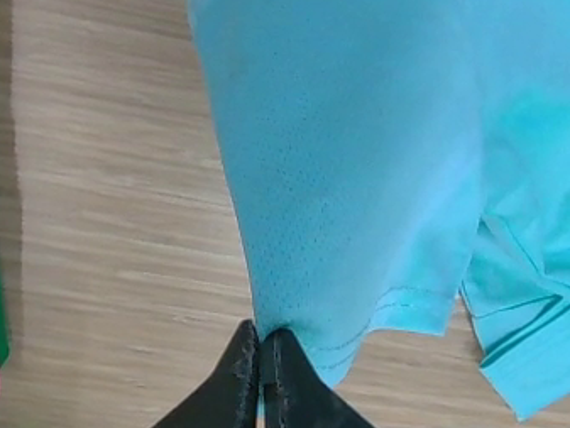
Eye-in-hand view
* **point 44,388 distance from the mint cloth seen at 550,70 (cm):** 30.9
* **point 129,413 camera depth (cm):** 37.9
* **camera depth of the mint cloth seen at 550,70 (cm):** 29.4
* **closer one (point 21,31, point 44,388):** point 21,31
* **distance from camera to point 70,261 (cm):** 34.5
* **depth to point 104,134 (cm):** 32.3
